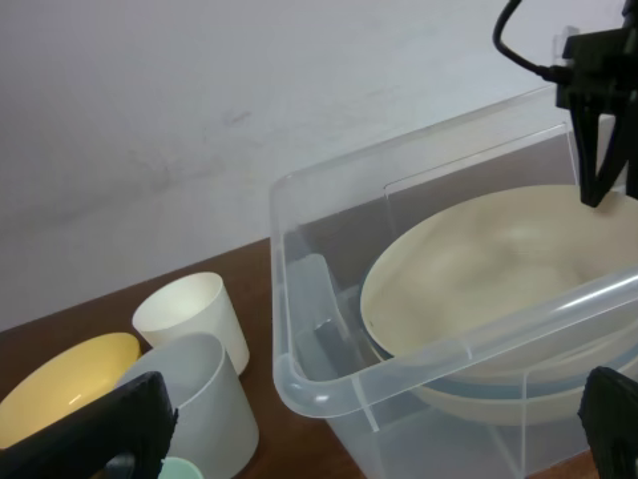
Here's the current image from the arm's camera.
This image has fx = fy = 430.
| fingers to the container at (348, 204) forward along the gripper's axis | 31 cm |
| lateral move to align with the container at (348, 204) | 3 cm left |
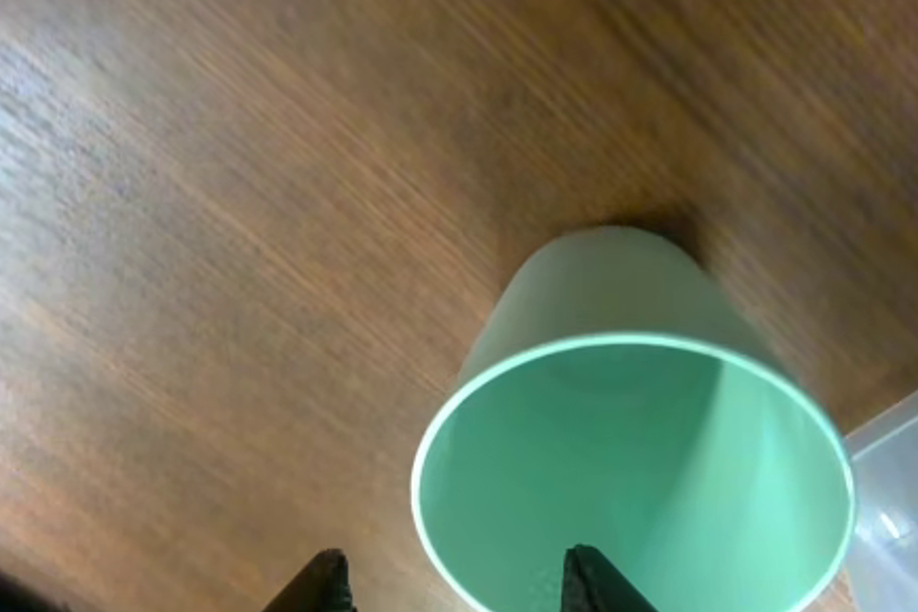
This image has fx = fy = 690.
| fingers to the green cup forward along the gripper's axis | 8 cm |
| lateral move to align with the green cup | 4 cm right |
